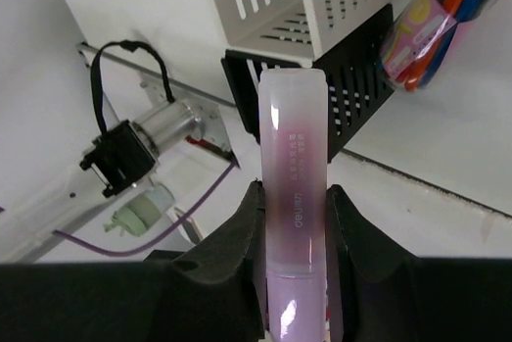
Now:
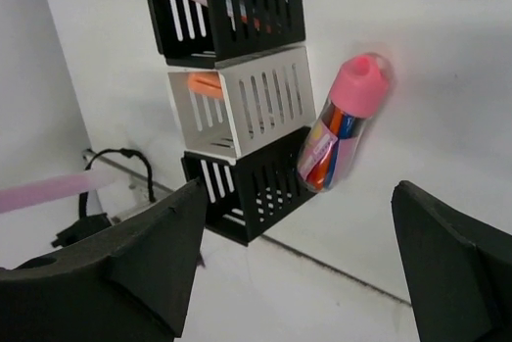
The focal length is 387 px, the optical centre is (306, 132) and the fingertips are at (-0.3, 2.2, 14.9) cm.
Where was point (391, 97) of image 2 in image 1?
out of view
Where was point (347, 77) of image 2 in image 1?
out of view
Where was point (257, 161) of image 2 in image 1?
[335, 58]
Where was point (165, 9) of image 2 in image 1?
out of view
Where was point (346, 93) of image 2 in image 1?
out of view
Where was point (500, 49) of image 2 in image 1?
out of view
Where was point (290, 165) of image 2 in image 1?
[369, 59]
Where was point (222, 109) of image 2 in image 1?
out of view
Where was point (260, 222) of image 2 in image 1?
[337, 136]
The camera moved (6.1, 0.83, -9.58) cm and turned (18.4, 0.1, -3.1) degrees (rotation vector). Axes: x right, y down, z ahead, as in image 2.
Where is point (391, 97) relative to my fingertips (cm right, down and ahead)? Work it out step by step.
Same point in image 1: out of view, so can't triangulate
Depth by eye ≈ 32.5 cm
Right of the camera = (x − centre x) × depth / focal length = (391 − 306) × 32.5 / 387 = 7.1 cm
Down from the camera = (y − centre y) × depth / focal length = (97 − 132) × 32.5 / 387 = -2.9 cm
Offset = (right, down, depth) − fingertips = (7.1, -2.9, 32.5) − (-0.3, 2.2, 14.9) = (7.4, -5.1, 17.6) cm
If I closed now, would that point be between the fingertips? no
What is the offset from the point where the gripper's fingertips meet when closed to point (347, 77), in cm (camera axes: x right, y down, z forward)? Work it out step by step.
Same point in image 1: out of view, so can't triangulate
Depth by eye ≈ 30.1 cm
Right of the camera = (x − centre x) × depth / focal length = (347 − 306) × 30.1 / 387 = 3.2 cm
Down from the camera = (y − centre y) × depth / focal length = (77 − 132) × 30.1 / 387 = -4.3 cm
Offset = (right, down, depth) − fingertips = (3.2, -4.3, 30.1) − (-0.3, 2.2, 14.9) = (3.5, -6.5, 15.2) cm
If I closed now, would that point be between the fingertips? no
